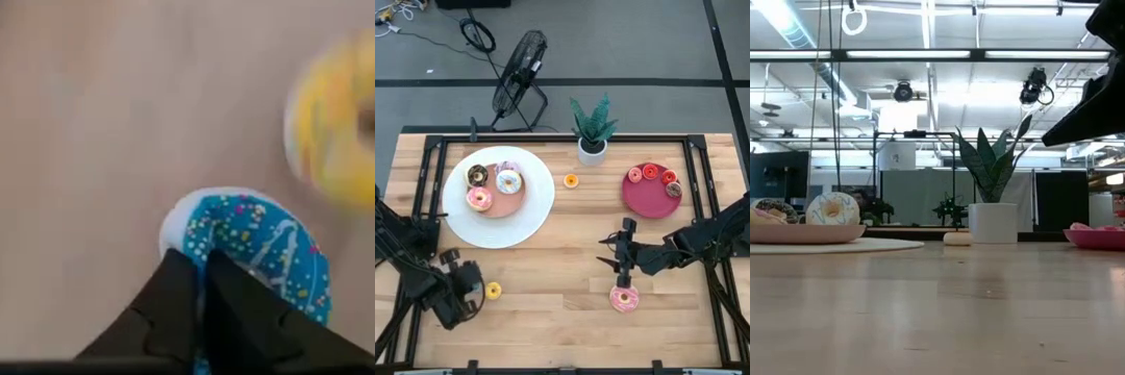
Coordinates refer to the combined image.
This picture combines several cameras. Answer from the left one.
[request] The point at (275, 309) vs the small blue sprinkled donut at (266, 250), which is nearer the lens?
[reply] point at (275, 309)
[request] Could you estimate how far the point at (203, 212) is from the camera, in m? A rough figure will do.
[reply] 0.12
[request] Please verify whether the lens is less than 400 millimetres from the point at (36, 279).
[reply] yes
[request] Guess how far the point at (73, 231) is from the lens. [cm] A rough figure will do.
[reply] 14
